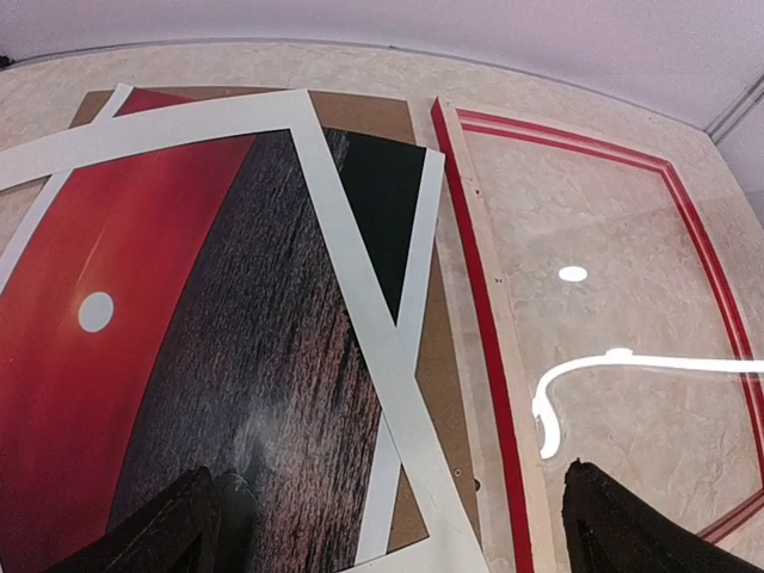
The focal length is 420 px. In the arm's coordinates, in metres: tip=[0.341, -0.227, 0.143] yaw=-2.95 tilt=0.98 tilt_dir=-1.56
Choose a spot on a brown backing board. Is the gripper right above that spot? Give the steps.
Brown backing board: at (362, 114)
Going straight down, the gripper lands at: (325, 497)
Offset right in the image ≈ 0.018 m
Offset up in the image ≈ 0.299 m
Image right, in the arm's axes = (cos(yaw), sin(yaw)) = (cos(-2.95), sin(-2.95)) = (-0.982, -0.190)
Image up, in the arm's axes = (-sin(yaw), cos(yaw)) = (0.190, -0.982)
Move = offset right × image right + offset up × image up = 0.018 × (-0.982, -0.190) + 0.299 × (0.190, -0.982) = (0.039, -0.297) m
Goal = tip + move = (0.341, -0.227) + (0.039, -0.297) = (0.380, -0.524) m
Distance to move = √(0.039² + (-0.297)²) = 0.300 m
Lined up (within 0.02 m)? 0.300 ≥ 0.02, so no
